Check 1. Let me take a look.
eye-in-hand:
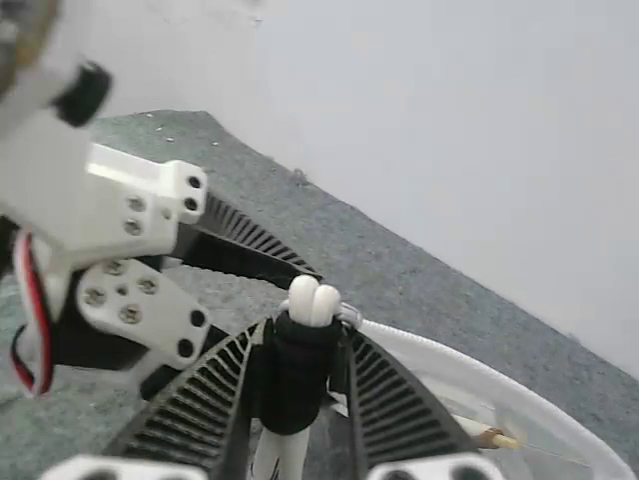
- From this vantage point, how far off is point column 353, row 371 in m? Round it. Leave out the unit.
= 0.10
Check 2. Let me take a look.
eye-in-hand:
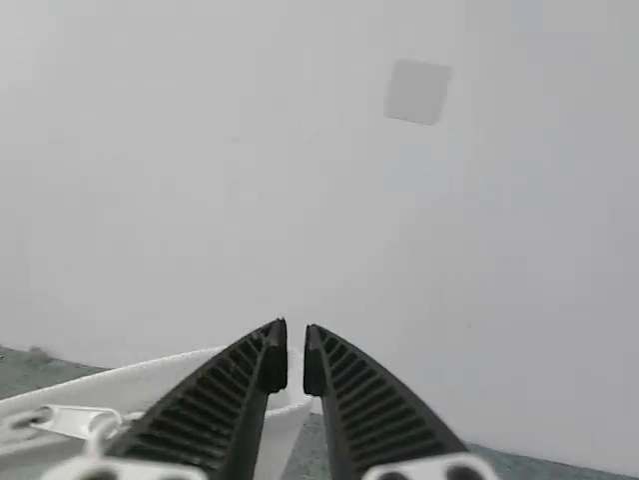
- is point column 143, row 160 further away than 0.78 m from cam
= no
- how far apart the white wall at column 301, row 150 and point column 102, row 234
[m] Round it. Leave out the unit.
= 0.24
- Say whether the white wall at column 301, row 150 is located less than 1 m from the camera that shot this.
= yes
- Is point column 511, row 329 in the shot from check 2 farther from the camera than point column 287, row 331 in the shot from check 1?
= yes
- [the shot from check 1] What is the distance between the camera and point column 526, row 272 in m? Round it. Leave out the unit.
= 0.48
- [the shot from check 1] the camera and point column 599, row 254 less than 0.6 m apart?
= yes
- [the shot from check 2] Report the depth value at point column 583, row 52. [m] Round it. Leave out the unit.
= 0.37
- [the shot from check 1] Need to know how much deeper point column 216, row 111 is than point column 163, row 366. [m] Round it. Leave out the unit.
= 0.54
